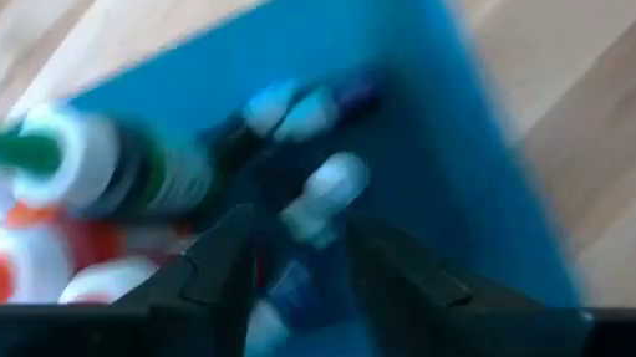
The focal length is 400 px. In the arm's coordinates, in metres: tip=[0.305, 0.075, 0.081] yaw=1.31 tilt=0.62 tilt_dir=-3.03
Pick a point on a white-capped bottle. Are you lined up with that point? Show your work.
White-capped bottle: at (291, 284)
Where the gripper would land if lowered straight down: (334, 234)
Gap right in the picture ≈ -0.019 m
Gap up in the picture ≈ -0.022 m
Picture right, in the arm's axes = (cos(yaw), sin(yaw)) = (cos(1.31), sin(1.31)) = (0.258, 0.966)
Picture up, in the arm's axes = (-sin(yaw), cos(yaw)) = (-0.966, 0.258)
Move = gap right × picture right + gap up × picture up = -0.019 × (0.258, 0.966) + (-0.022) × (-0.966, 0.258) = (0.016, -0.024) m
New position = tip + move = (0.305, 0.075) + (0.016, -0.024) = (0.321, 0.051) m
Distance to move = √(0.016² + (-0.024)²) = 0.029 m
Lined up (within 0.02 m)? 0.029 ≥ 0.02, so no
